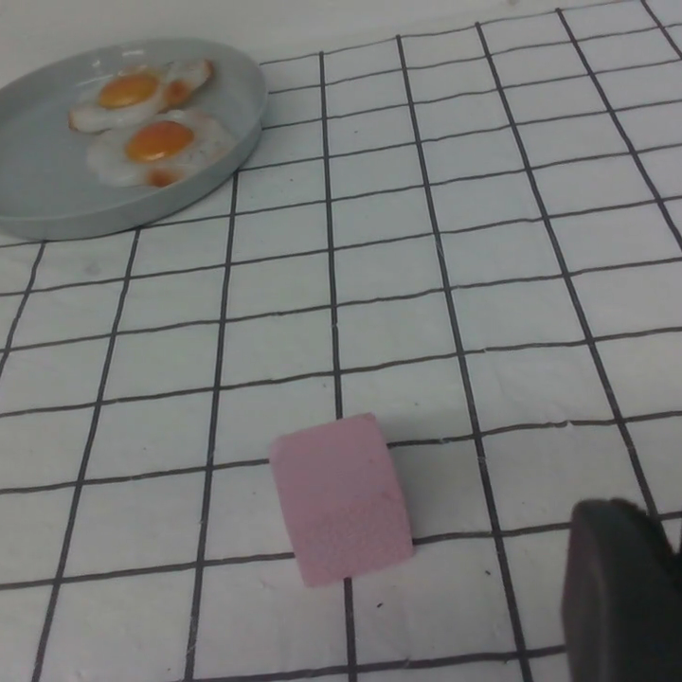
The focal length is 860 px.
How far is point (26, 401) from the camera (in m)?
0.353
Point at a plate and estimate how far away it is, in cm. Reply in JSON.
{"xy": [13, 173], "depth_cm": 49.0}
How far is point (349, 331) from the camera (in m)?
0.352
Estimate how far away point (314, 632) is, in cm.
25.8
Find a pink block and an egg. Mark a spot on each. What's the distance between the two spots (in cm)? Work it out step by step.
Pink block: pixel (333, 470), depth ~ 25.2 cm
Egg: pixel (148, 88), depth ~ 51.5 cm
Difference across the image ~ 22.0 cm
Depth difference = 51.5 - 25.2 = 26.3 cm
Distance = sqrt(difference across the image**2 + depth difference**2) = sqrt(22.0**2 + 26.3**2) = 34.3 cm
